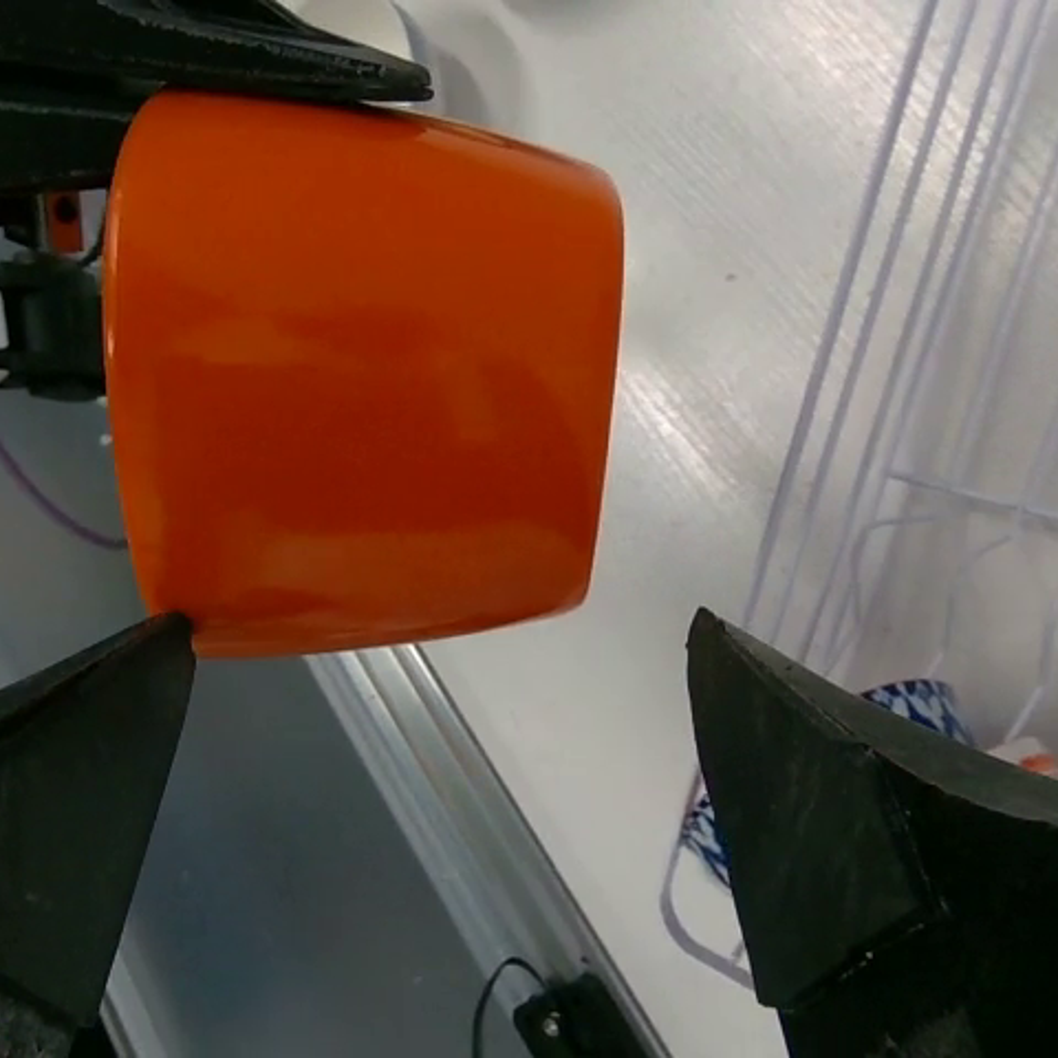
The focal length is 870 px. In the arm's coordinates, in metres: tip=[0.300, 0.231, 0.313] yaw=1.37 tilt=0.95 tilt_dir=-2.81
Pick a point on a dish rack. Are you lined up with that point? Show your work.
Dish rack: pixel (962, 530)
Going straight down, the gripper lands at: (466, 622)
Gap right in the picture ≈ 0.045 m
Gap up in the picture ≈ -0.006 m (measured in the arm's xy plane; from this camera angle, the point appears above the landing spot)
Picture right, in the arm's axes = (cos(yaw), sin(yaw)) = (cos(1.37), sin(1.37)) = (0.199, 0.980)
Picture up, in the arm's axes = (-sin(yaw), cos(yaw)) = (-0.980, 0.199)
Move = gap right * picture right + gap up * picture up = 0.045 * (0.199, 0.980) + (-0.006) * (-0.980, 0.199) = (0.015, 0.043) m
New position = tip + move = (0.300, 0.231) + (0.015, 0.043) = (0.315, 0.274) m
Length of the move = sqrt(0.015^2 + 0.043^2) = 0.046 m
Lined up (within 0.02 m)? 0.046 >= 0.02, so no
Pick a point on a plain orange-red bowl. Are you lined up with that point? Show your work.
Plain orange-red bowl: pixel (364, 303)
Going straight down, the gripper lands at: (466, 622)
Gap right in the picture ≈ -0.001 m
Gap up in the picture ≈ 0.054 m
Picture right, in the arm's axes = (cos(yaw), sin(yaw)) = (cos(1.37), sin(1.37)) = (0.199, 0.980)
Picture up, in the arm's axes = (-sin(yaw), cos(yaw)) = (-0.980, 0.199)
Move = gap right * picture right + gap up * picture up = -0.001 * (0.199, 0.980) + 0.054 * (-0.980, 0.199) = (-0.053, 0.010) m
New position = tip + move = (0.300, 0.231) + (-0.053, 0.010) = (0.247, 0.241) m
Length of the move = sqrt((-0.053)^2 + 0.010^2) = 0.054 m
Lined up (within 0.02 m)? 0.054 >= 0.02, so no
